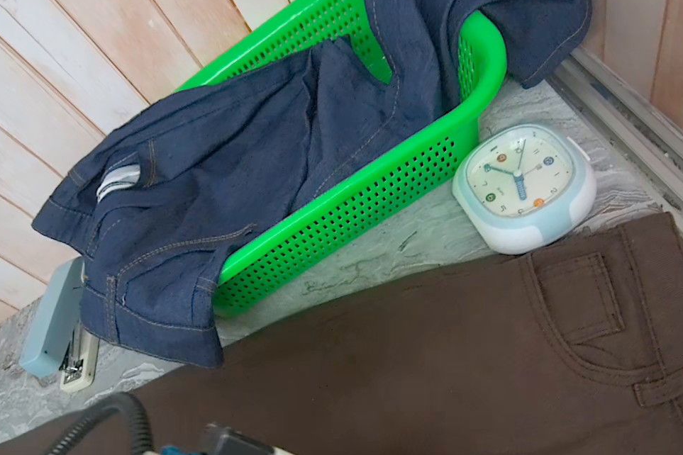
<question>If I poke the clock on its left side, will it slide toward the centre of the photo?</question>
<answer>No.</answer>
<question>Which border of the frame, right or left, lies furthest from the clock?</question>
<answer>Left.</answer>
